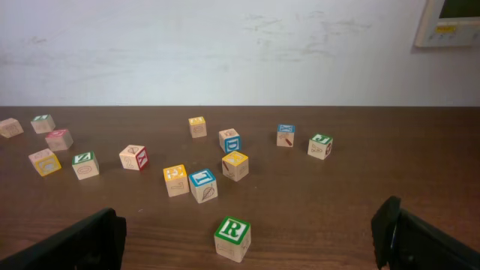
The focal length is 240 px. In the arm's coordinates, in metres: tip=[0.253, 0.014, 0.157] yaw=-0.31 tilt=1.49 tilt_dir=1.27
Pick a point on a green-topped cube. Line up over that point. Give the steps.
Green-topped cube: at (232, 236)
Spot straight below the gripper: below the image
Error right in the image ≈ -0.013 m
Error up in the image ≈ 0.102 m
Image right, in the arm's axes = (cos(yaw), sin(yaw)) = (cos(-0.31), sin(-0.31)) = (0.952, -0.305)
Image up, in the arm's axes = (-sin(yaw), cos(yaw)) = (0.305, 0.952)
Move = error right · image right + error up · image up = -0.013 · (0.952, -0.305) + 0.102 · (0.305, 0.952) = (0.019, 0.101) m
New position = tip + move = (0.253, 0.014) + (0.019, 0.101) = (0.272, 0.115) m
Distance to move = √(0.019² + 0.101²) = 0.103 m
Lined up already (within 0.02 m)? 0.103 ≥ 0.02, so no
